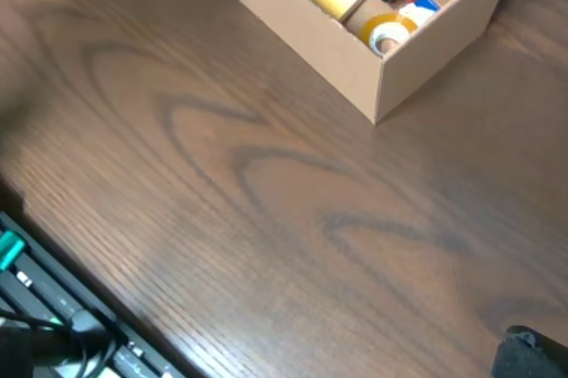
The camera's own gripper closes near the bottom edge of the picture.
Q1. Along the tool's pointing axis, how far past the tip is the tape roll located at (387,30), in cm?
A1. 37.6 cm forward.

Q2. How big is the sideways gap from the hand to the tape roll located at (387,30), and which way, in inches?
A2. 4.5 in to the right to line up with the tape roll located at (387,30).

